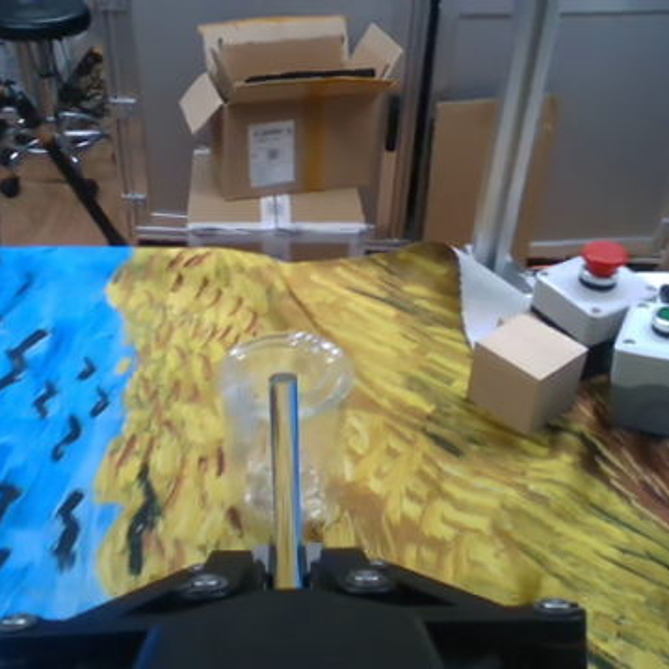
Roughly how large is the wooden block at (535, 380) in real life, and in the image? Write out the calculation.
True size: about 8.6 cm
Opposite edges: (477, 347), (572, 401)
Size in the image = sqrt((572 - 477)^2 + (401 - 347)^2) = 109 px
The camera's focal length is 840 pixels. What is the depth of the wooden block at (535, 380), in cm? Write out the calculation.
Distance = focal length * true size / size in the image = 840 * 8.6 / 109 = 66.3 cm
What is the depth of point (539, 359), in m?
0.61
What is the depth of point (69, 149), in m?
2.79
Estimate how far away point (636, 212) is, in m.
2.15
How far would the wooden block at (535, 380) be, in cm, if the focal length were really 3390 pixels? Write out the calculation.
Distance = focal length * true size / size in the image = 3390 * 8.6 / 109 = 267.5 cm
